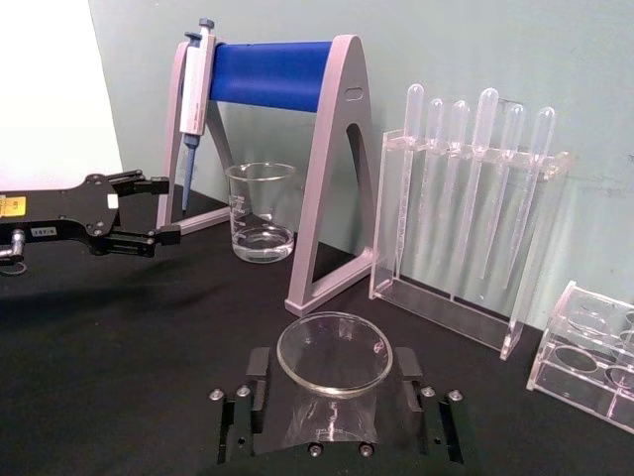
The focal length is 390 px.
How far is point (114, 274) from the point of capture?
0.487m

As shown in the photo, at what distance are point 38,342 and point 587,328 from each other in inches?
20.35

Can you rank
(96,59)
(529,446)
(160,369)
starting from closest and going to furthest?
(529,446), (160,369), (96,59)

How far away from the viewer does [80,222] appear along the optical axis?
331 millimetres

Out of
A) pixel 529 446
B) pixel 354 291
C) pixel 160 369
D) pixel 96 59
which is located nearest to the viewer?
pixel 529 446

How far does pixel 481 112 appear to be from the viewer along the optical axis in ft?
1.040

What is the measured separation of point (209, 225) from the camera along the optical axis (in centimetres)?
63.1

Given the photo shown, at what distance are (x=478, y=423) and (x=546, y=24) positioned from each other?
327mm

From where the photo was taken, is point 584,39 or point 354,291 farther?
point 354,291

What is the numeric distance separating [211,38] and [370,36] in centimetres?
18.8

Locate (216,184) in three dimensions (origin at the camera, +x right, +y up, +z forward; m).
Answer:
(-0.186, 0.101, 0.740)

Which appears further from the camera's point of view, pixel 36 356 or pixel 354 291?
pixel 354 291

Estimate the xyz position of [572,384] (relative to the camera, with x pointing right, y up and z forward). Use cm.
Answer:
(21.2, -12.0, 31.8)

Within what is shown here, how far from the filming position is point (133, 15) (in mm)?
758

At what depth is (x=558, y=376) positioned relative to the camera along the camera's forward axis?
12.82 inches

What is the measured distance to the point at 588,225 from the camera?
0.343 meters

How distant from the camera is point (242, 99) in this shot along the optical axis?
45.4cm

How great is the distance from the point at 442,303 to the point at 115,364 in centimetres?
32.8

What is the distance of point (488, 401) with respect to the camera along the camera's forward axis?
0.314 meters

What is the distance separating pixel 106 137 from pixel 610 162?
3.397 feet

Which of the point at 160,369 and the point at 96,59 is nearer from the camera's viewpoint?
the point at 160,369

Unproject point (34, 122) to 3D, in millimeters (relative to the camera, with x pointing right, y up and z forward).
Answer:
(-633, 262, 872)

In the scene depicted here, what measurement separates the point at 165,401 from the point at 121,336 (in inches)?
4.13
